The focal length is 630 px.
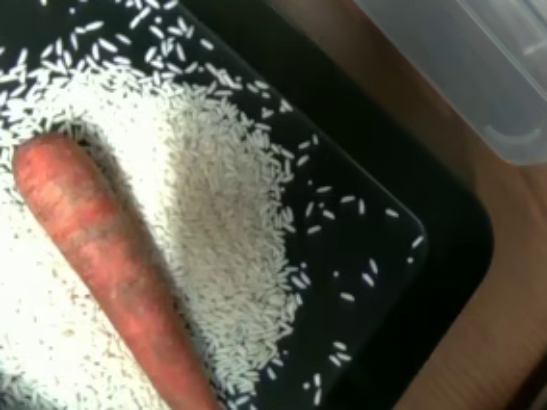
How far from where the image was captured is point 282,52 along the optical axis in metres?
0.252

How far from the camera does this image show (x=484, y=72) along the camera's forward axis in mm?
249

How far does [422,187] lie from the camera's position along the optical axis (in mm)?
262

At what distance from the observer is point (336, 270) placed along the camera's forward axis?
269mm

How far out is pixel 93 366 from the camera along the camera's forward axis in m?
0.244

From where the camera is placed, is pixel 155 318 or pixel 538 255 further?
pixel 538 255

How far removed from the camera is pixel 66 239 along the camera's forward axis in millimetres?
226

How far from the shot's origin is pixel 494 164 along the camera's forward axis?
11.58 inches

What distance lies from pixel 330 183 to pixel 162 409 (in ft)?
0.377

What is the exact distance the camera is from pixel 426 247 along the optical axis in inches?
10.99

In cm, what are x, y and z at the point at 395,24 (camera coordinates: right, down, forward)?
(5.4, -7.9, 27.2)

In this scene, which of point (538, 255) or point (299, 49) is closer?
point (299, 49)

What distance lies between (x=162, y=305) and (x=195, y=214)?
0.041 m

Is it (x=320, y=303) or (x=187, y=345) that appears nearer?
(x=187, y=345)

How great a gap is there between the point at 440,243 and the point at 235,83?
0.113 meters

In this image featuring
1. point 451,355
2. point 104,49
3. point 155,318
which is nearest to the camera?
point 155,318

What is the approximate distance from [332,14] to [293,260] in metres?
0.111

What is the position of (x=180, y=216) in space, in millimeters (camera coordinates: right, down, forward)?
(-36, 5, 256)

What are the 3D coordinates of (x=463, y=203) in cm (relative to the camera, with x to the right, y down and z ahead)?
(7.8, -0.1, 25.0)

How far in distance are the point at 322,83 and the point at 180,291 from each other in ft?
0.330

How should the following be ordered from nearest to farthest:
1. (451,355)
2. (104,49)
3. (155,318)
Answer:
(155,318) < (104,49) < (451,355)

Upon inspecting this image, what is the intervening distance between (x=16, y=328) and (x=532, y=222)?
232mm

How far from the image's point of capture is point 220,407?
25.3 centimetres
